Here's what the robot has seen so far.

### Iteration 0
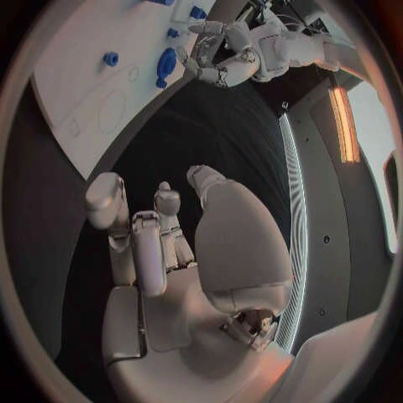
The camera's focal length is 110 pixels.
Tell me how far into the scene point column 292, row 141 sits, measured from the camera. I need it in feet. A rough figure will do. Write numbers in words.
Six feet.

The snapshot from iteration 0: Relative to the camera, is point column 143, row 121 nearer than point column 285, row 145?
Yes.


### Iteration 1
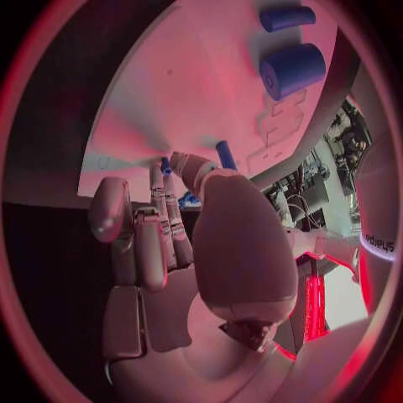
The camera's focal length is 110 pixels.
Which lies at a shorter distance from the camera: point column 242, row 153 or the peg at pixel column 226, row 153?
The peg at pixel column 226, row 153.


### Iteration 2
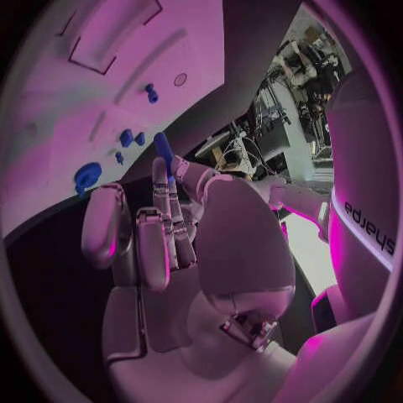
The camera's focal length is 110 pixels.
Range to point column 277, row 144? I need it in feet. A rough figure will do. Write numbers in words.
Four feet.

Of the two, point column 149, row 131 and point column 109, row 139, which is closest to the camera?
Point column 109, row 139.

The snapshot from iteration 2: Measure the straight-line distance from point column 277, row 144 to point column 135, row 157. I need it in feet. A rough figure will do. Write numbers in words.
Five feet.

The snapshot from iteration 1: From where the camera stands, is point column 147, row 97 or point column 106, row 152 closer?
Point column 147, row 97.

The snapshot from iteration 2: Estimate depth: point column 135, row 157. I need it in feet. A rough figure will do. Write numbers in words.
One foot.

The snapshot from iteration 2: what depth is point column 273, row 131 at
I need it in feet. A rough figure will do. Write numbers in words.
Four feet.

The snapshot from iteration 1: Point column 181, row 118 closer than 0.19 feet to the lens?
No.

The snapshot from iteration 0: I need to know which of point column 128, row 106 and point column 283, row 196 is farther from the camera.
Point column 283, row 196.

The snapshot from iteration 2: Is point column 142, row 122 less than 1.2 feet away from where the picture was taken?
Yes.

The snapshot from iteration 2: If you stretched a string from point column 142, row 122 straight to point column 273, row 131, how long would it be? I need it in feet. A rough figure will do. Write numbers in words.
Five feet.

